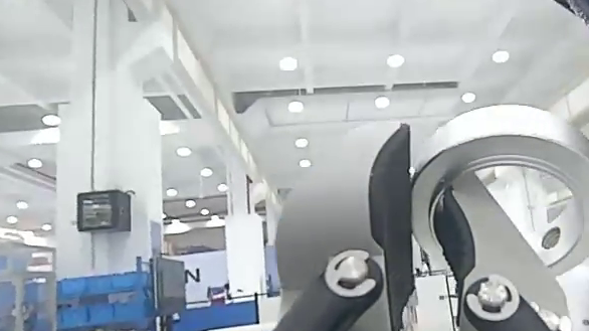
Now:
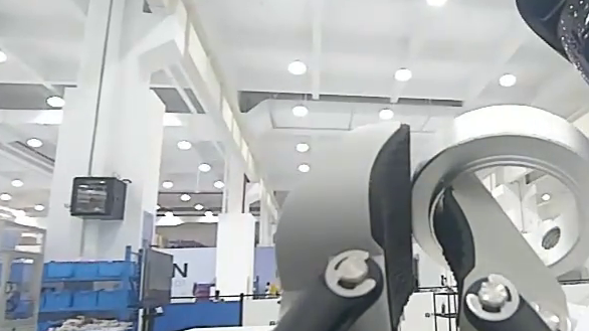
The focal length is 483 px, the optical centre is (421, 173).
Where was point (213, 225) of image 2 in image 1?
[221, 229]
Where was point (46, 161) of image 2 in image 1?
[48, 180]
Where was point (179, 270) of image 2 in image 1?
[191, 275]
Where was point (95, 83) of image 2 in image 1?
[88, 97]
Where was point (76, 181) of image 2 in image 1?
[80, 197]
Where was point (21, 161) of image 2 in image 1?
[23, 182]
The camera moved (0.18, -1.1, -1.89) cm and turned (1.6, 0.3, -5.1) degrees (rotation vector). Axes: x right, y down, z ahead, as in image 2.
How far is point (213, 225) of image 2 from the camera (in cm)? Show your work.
In image 1: (221, 229)
Lens distortion: small
Corrected for the turn = (221, 229) rotated by (-1.6, -0.3, 5.1) degrees = (213, 225)
Disparity in x = 213 - 213 = 0 px, too small to triangulate
Depth by eye ≈ 786.4 cm
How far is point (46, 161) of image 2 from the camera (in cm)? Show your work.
In image 1: (48, 180)
Lens distortion: too large to triangulate
Depth by eye ≈ 699.7 cm
